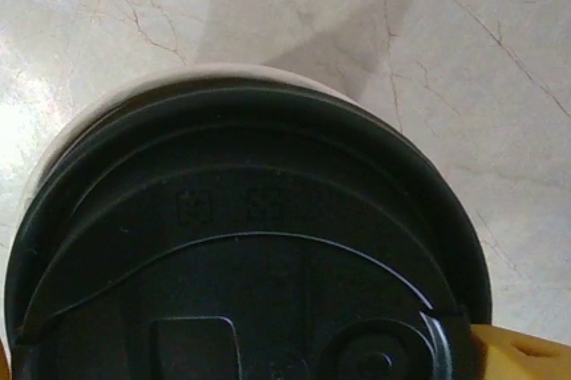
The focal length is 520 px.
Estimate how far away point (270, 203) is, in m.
0.076
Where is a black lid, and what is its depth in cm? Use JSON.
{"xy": [247, 283], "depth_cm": 8.0}
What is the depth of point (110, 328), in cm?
8.3
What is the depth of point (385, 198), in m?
0.080
